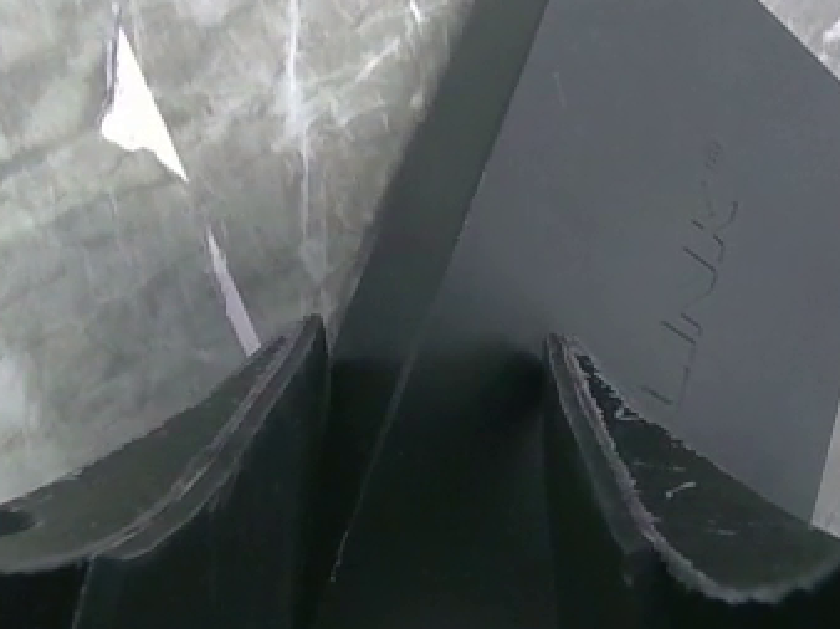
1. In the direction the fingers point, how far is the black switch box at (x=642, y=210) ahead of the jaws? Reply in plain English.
The remaining forward travel before the fingers are even with the black switch box at (x=642, y=210) is 2.9 centimetres.
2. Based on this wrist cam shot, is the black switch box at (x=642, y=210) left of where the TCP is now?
No
